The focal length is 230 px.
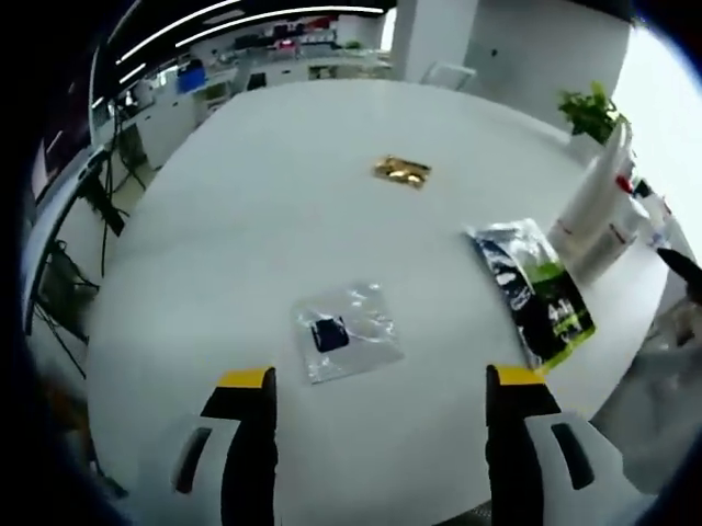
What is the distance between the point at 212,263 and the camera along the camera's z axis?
0.565ft

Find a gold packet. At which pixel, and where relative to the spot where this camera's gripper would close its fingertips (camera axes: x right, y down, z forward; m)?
(402, 170), offset (0.038, -0.176, 0.150)

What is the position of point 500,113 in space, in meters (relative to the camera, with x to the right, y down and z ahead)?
(0.529, -0.655, 0.700)

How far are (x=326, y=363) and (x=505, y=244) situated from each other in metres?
0.200

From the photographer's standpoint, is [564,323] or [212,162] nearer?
[564,323]

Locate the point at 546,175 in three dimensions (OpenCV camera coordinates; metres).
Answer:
(0.371, -0.202, 0.367)

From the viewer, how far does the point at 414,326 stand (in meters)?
0.160

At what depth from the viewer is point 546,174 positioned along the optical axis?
0.372 m

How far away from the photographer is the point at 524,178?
1.082ft

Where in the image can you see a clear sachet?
[346, 332]

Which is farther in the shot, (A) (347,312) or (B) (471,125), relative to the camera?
(B) (471,125)

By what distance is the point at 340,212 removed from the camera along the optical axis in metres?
0.221

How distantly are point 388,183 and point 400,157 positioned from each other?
0.249 ft

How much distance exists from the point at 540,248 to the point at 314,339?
9.99 inches

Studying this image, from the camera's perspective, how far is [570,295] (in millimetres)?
180

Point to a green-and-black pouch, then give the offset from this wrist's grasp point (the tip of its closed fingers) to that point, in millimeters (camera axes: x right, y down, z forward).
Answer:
(538, 290), offset (158, -30, 56)

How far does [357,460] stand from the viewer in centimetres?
10.4

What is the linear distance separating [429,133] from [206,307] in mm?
439

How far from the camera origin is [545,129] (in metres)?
0.796

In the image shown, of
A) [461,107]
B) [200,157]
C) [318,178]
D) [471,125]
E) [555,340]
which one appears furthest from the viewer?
[461,107]

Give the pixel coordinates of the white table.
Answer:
(241, 208)
